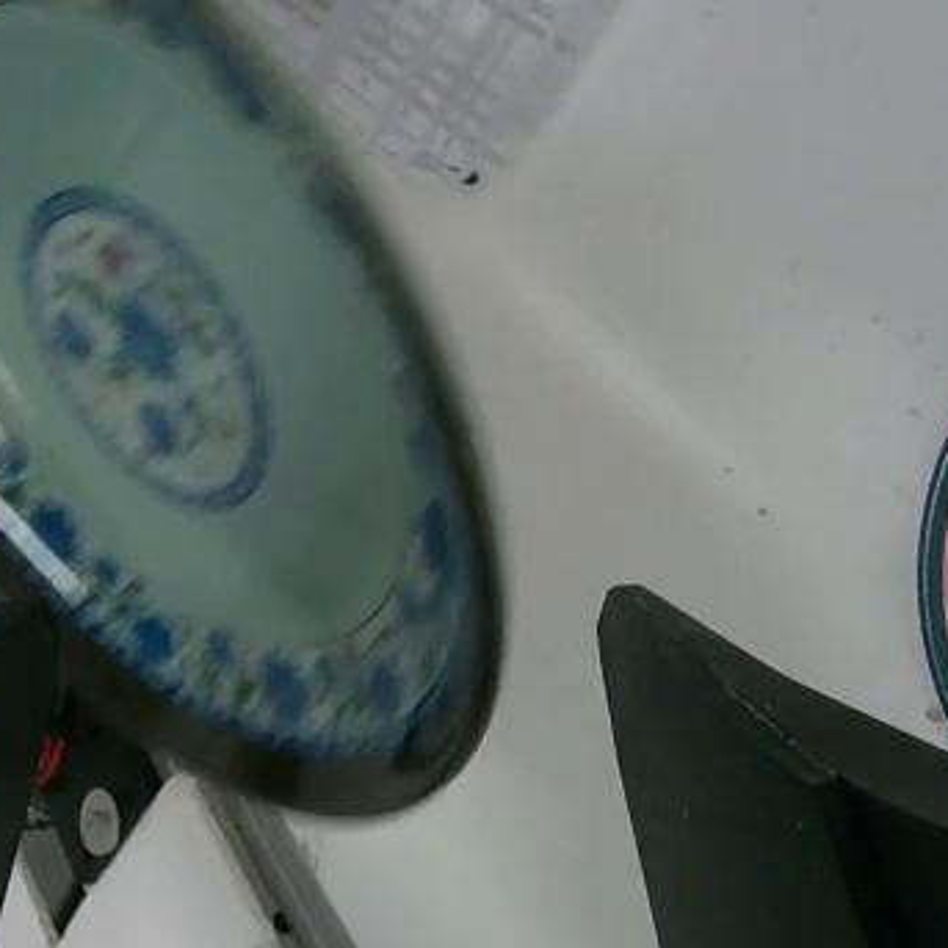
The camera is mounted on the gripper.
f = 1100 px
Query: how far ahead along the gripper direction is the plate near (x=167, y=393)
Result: about 3.8 cm
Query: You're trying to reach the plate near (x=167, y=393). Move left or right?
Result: left
